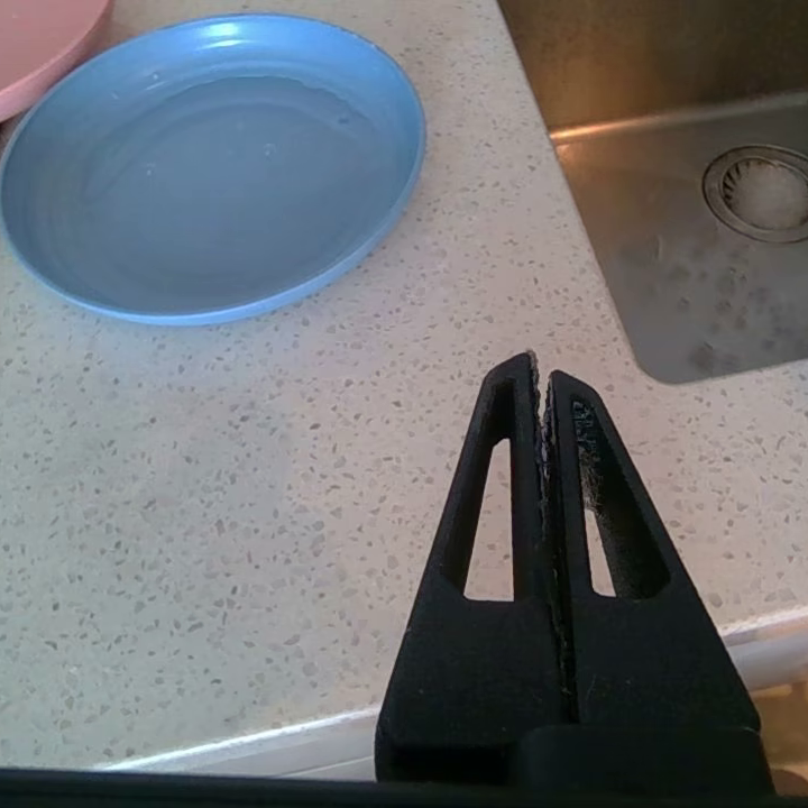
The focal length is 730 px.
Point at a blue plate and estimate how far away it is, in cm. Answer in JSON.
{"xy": [209, 172], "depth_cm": 37.7}
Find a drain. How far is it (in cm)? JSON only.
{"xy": [768, 189], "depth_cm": 61.6}
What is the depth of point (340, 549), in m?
0.278
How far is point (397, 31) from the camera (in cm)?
42.6
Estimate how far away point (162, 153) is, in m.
0.382
